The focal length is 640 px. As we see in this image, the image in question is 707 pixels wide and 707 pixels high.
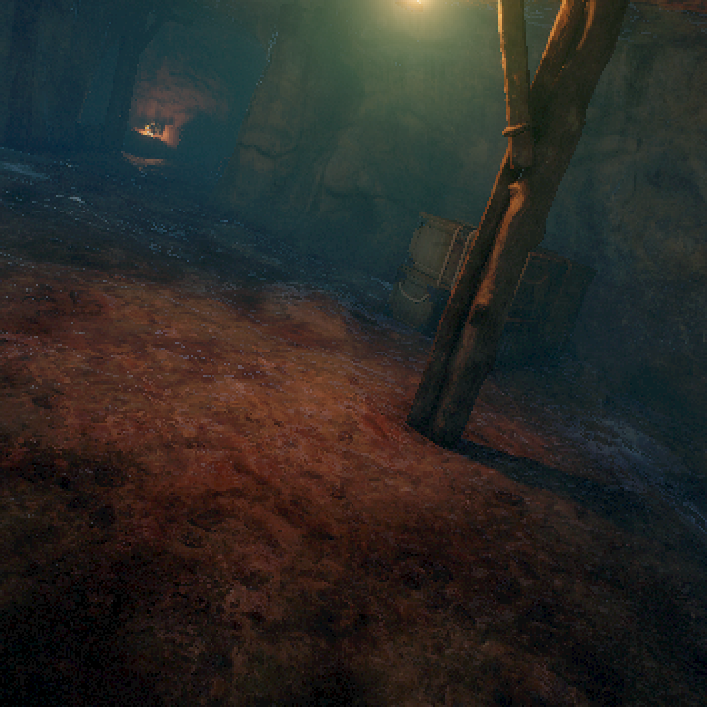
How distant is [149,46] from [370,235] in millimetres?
13582

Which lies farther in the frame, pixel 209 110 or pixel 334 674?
pixel 209 110

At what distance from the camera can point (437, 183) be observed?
555 inches

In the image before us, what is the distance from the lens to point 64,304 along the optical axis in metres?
6.12

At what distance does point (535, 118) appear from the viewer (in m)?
5.25

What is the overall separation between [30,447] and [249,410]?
1766 mm

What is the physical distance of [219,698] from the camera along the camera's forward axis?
9.12 feet

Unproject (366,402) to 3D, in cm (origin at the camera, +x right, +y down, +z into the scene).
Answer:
(13, 47, 621)

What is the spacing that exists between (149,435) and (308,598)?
1.76 m

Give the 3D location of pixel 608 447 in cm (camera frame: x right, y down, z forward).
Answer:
(292, 107, 727)

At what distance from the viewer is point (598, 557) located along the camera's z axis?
16.3ft

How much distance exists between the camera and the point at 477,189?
1363 centimetres

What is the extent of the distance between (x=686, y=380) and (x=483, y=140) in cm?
646

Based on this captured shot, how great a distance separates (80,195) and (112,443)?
868 cm

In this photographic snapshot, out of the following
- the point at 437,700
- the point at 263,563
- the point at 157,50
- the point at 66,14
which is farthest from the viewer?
the point at 157,50

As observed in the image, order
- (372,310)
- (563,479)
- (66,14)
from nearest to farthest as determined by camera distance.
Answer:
(563,479) → (372,310) → (66,14)

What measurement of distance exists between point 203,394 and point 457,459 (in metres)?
2.33

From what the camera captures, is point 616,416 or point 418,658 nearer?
point 418,658

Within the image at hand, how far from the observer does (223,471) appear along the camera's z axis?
4382 millimetres

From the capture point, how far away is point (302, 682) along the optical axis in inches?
118

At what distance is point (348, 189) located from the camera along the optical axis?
13685 mm

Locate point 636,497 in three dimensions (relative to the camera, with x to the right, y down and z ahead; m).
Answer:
(2.73, 1.38, 6.13)

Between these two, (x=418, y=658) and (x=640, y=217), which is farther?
(x=640, y=217)
